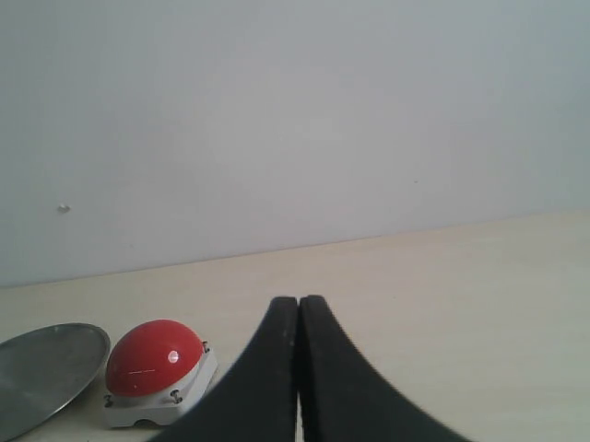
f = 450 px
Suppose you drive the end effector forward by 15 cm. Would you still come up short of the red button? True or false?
True.
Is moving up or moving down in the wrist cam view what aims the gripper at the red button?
Down.
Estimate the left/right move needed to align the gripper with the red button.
Left: 12.3 cm.
